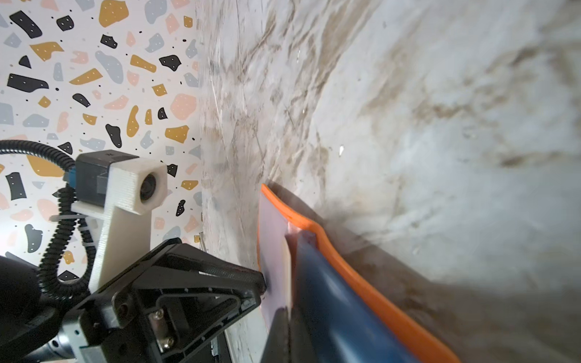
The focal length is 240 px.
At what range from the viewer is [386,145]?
7.9 cm

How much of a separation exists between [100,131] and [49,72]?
0.127 m

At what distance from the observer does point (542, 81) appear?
0.149 feet

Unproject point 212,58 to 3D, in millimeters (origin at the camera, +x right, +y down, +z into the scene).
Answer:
(-115, -170, 359)

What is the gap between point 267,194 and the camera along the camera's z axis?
167mm

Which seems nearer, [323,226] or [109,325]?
[323,226]

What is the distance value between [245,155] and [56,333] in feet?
0.596

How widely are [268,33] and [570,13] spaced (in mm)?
151

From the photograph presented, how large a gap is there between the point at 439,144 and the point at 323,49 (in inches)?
2.67

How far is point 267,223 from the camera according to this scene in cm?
16.5

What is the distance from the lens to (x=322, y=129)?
4.38 inches

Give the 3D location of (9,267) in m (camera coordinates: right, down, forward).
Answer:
(-0.192, 0.055, 0.166)

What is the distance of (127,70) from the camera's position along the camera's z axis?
531 millimetres

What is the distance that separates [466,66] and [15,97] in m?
0.719

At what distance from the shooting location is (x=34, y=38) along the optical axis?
46.3 centimetres

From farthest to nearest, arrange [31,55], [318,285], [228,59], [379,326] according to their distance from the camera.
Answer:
[31,55] > [228,59] > [318,285] > [379,326]

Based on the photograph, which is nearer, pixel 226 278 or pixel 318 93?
pixel 318 93

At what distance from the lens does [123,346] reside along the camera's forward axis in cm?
15.3

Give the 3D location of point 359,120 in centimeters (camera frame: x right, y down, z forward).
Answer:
(2.5, -2.1, 8.9)

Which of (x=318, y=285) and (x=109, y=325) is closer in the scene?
(x=318, y=285)

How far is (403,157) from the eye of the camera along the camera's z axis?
0.241 feet

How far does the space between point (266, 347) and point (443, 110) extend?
0.258ft

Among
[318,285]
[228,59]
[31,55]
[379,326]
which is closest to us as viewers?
[379,326]
